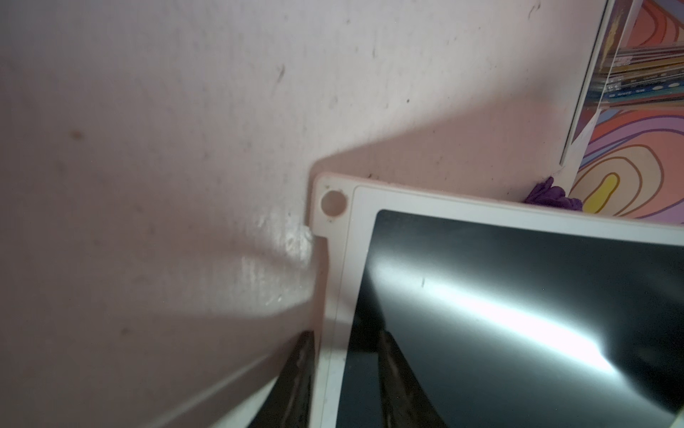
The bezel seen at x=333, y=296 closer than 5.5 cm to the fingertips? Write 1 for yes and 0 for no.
1
